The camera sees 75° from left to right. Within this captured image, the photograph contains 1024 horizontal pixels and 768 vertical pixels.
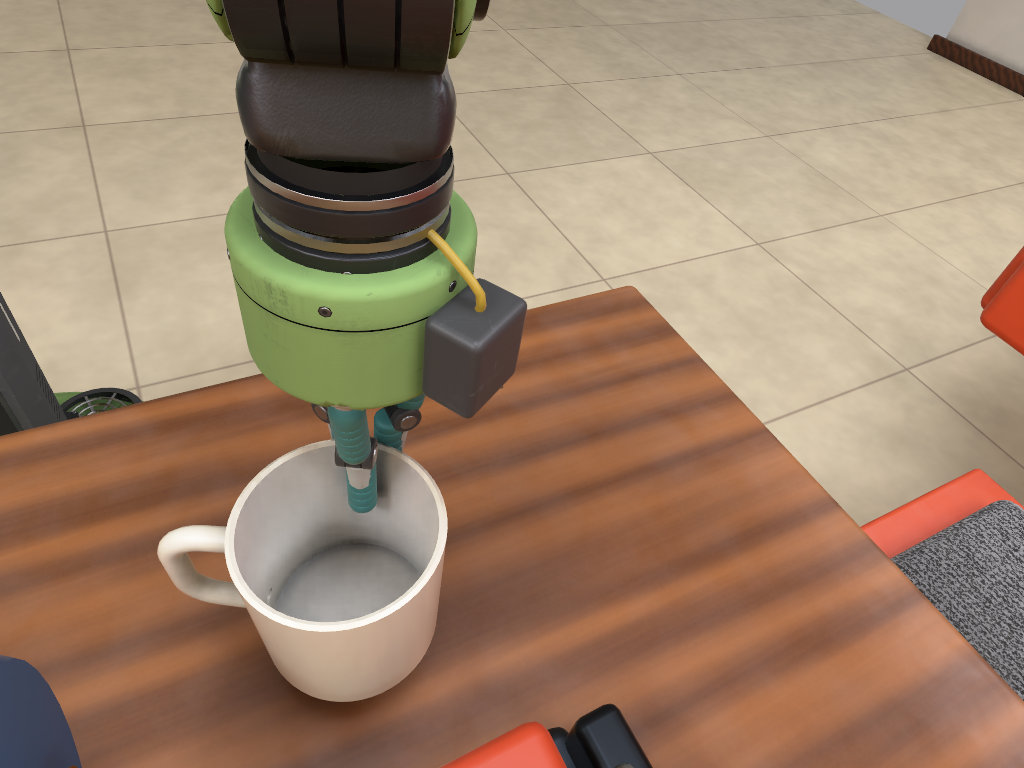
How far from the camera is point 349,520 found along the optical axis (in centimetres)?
35.5

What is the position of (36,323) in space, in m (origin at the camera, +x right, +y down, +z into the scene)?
(-1.070, -0.136, 1.515)

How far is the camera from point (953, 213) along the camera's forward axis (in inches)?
97.73

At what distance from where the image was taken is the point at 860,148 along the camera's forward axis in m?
2.776

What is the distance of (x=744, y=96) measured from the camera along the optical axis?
300.1 cm

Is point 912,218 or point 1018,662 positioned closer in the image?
point 1018,662

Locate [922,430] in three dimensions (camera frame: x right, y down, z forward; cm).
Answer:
(101.0, 11.4, 165.5)

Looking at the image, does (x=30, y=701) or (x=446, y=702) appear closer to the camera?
(x=30, y=701)

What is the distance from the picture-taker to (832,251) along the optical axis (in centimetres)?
218.3

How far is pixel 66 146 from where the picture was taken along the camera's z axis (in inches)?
79.50

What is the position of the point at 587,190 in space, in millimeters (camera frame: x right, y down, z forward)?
(252, -646, 2246)

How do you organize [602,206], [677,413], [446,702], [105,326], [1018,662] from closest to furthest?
1. [446,702]
2. [677,413]
3. [1018,662]
4. [105,326]
5. [602,206]

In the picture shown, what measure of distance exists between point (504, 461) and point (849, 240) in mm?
2157

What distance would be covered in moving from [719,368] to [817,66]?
2521 mm

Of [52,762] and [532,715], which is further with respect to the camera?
[532,715]

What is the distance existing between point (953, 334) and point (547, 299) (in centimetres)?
119.6

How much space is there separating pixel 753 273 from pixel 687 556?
5.751 ft

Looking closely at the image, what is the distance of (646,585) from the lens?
1.430ft

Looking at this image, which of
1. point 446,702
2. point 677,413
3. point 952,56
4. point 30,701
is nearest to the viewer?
point 30,701

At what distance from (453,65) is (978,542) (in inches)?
104.94

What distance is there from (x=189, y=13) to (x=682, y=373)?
3.112 meters

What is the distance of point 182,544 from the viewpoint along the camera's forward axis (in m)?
0.282

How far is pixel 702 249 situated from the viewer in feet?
6.855
